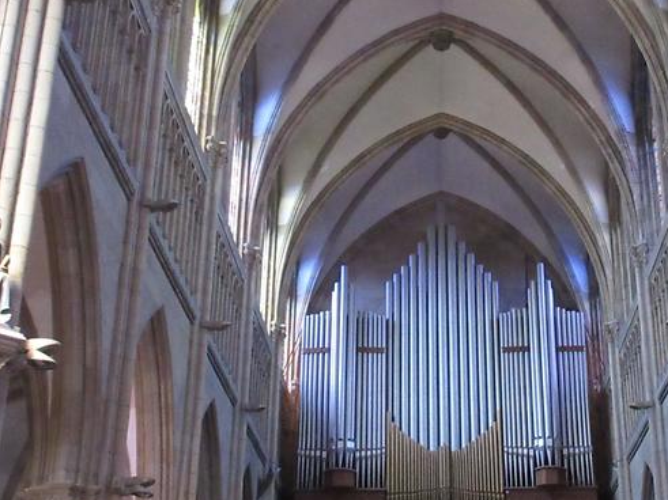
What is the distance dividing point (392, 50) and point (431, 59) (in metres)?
1.13

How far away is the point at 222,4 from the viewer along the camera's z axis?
23083 millimetres

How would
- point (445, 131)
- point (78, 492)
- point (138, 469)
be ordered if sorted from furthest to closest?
1. point (445, 131)
2. point (138, 469)
3. point (78, 492)

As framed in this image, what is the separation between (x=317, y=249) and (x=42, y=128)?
22.6 meters

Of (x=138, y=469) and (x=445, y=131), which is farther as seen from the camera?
(x=445, y=131)

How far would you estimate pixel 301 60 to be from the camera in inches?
1062

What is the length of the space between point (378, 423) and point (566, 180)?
24.4 feet

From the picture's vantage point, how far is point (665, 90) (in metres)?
22.5

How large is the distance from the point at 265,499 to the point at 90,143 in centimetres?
1550

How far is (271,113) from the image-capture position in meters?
27.1

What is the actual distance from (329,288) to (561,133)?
27.1ft

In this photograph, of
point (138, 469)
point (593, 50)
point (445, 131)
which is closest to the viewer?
point (138, 469)

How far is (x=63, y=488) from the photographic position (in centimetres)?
1439

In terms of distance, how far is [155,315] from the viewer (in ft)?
60.4

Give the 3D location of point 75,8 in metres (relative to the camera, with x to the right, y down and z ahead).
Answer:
(-2.75, -2.57, 14.46)

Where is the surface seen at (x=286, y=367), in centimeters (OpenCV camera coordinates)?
(-116, 288, 3319)

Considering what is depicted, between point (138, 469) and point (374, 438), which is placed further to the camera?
point (374, 438)

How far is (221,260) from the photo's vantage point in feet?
76.9

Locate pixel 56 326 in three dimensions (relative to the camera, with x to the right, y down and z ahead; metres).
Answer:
(-3.03, 0.84, 14.96)

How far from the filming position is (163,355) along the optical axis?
18925 mm

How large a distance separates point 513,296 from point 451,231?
2.35 meters

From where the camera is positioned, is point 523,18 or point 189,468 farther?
point 523,18

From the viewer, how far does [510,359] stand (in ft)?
109
